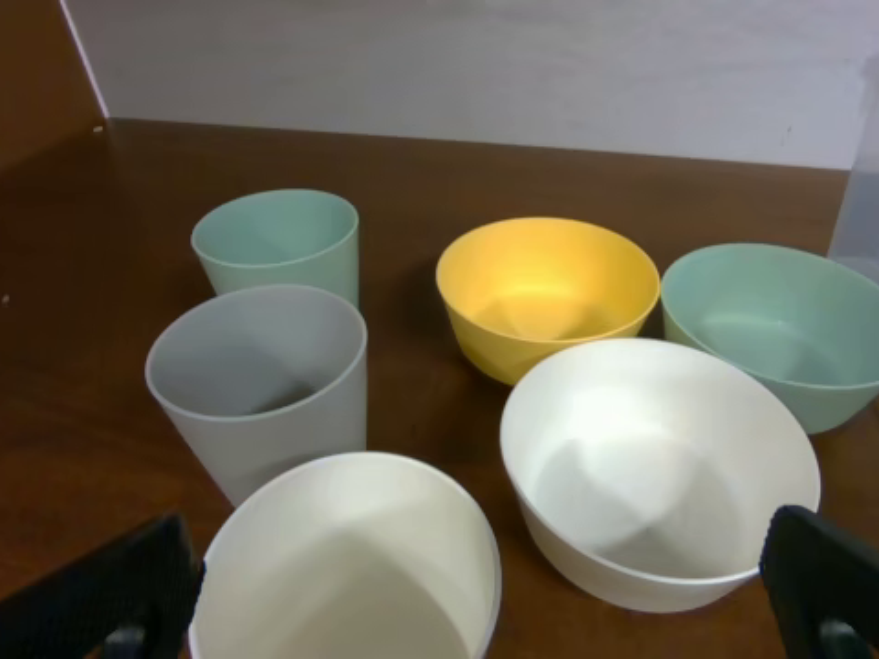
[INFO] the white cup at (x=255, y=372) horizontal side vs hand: Left.
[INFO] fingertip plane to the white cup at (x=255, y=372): 155 mm.
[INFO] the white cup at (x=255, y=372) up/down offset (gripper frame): Down: 59 mm.
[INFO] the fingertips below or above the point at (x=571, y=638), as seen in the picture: Above.
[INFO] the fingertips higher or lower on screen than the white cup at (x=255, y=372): Lower.
